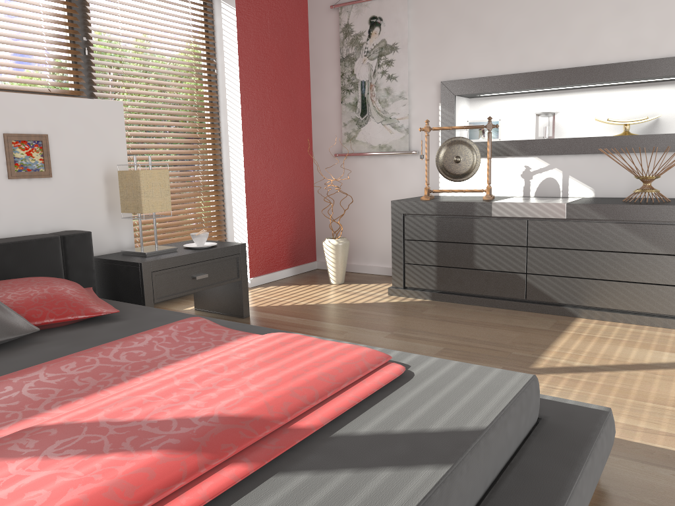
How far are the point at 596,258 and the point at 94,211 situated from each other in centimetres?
259

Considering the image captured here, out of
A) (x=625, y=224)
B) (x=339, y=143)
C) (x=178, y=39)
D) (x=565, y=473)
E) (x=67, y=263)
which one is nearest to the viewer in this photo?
(x=565, y=473)

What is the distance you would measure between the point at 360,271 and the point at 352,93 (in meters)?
1.33

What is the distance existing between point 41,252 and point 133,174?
564 mm

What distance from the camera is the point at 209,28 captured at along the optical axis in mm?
3904

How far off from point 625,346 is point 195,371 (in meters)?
2.03

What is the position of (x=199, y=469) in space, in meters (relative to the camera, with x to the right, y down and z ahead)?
(-0.24, 0.37, 1.00)

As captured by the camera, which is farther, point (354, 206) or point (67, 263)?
point (354, 206)

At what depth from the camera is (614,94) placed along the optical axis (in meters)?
3.60

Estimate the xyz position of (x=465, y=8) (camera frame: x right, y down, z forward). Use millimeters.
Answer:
(827, -1588, 3790)

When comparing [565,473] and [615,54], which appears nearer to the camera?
[565,473]

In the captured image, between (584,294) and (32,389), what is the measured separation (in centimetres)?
265

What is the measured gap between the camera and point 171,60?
3643 millimetres

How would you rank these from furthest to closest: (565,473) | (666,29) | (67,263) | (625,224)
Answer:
(666,29), (625,224), (67,263), (565,473)

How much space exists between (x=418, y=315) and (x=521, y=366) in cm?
90

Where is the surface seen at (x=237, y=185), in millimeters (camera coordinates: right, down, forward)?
(-691, -467, 4044)

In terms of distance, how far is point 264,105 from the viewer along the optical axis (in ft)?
13.5

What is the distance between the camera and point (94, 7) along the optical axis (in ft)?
10.7

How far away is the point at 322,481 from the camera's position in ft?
3.35

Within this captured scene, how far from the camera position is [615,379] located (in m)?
2.25

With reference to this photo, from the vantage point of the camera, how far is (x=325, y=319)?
323 cm

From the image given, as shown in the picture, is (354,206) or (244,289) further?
(354,206)

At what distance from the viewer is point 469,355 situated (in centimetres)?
257
